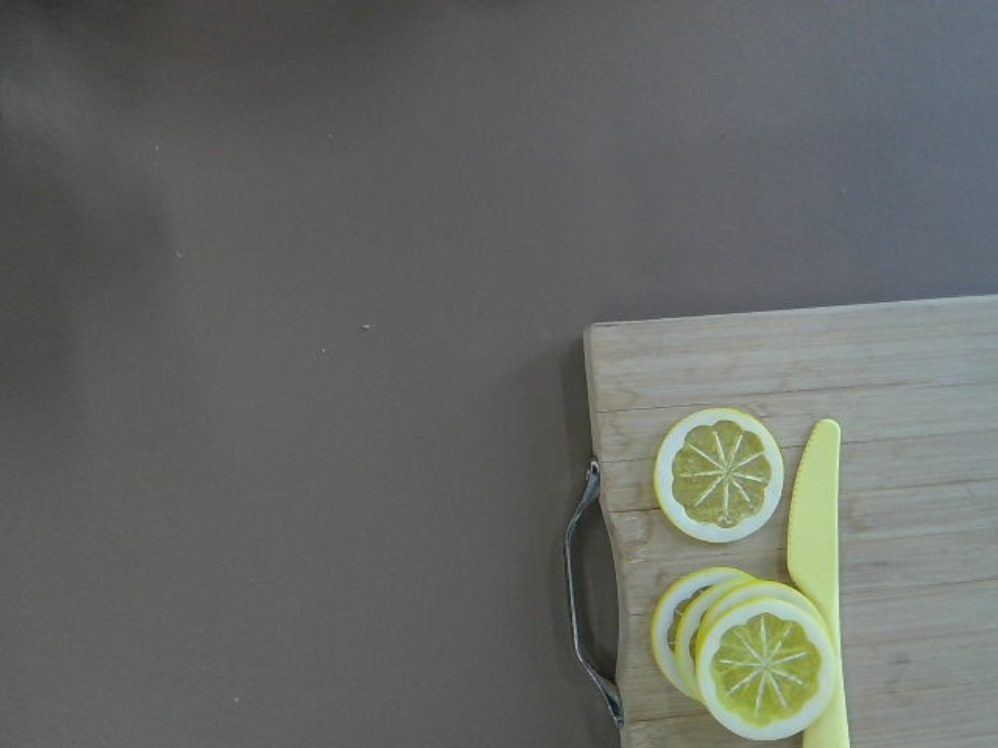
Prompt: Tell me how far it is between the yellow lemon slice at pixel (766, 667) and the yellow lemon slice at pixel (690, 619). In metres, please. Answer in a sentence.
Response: From the yellow lemon slice at pixel (766, 667) to the yellow lemon slice at pixel (690, 619) it is 0.036 metres.

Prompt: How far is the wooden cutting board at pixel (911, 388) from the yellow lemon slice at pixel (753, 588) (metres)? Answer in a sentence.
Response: The real-world distance between the wooden cutting board at pixel (911, 388) and the yellow lemon slice at pixel (753, 588) is approximately 0.121 metres.

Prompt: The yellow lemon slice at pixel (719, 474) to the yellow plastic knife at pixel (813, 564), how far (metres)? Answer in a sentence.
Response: The distance separating the yellow lemon slice at pixel (719, 474) and the yellow plastic knife at pixel (813, 564) is roughly 0.056 metres.

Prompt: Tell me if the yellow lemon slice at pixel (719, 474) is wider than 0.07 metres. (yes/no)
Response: no

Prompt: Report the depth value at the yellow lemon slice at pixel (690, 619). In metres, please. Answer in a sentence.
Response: Relative to the camera, the yellow lemon slice at pixel (690, 619) sits at a depth of 0.306 metres.

